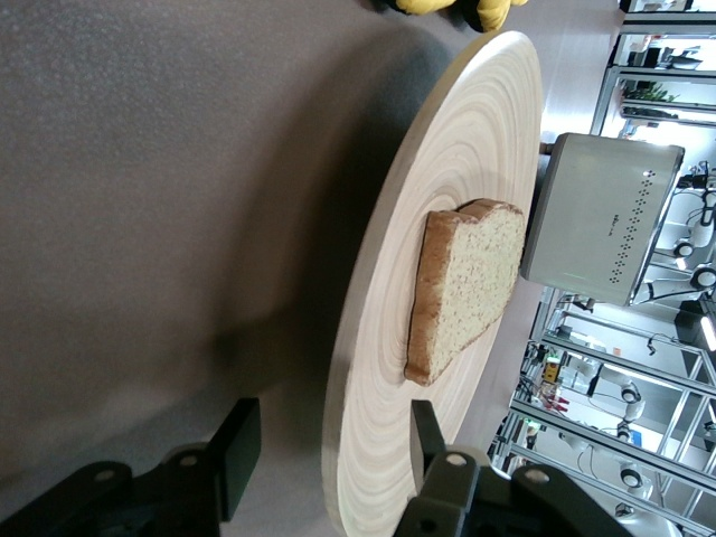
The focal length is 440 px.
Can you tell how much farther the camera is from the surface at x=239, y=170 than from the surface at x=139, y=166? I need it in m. About 0.030m.
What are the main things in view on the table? A slice of bread, a round wooden board, a toaster and part of something yellow
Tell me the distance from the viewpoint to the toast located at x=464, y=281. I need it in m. About 0.293m.
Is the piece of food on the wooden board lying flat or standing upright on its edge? Lying flat
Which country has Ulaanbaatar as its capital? Ulaanbaatar is the capital of Mongolia.
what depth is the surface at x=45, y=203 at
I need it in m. About 0.095m.
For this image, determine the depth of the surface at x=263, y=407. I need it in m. About 0.188m.
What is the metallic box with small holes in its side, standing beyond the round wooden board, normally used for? Toasting bread
